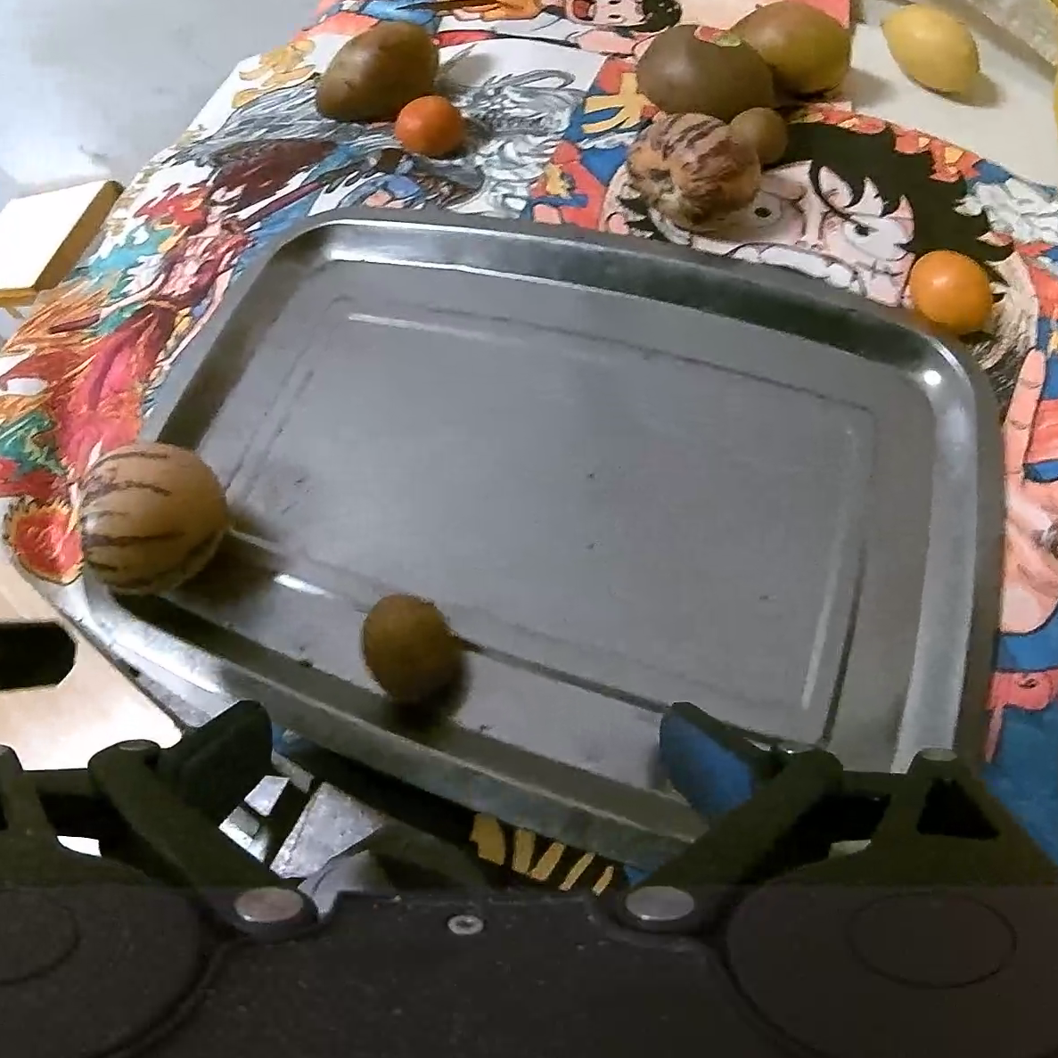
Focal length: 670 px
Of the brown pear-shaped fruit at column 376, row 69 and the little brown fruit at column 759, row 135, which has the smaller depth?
little brown fruit
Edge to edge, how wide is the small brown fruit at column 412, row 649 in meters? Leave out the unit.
0.026
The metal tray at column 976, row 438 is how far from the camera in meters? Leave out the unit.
0.174
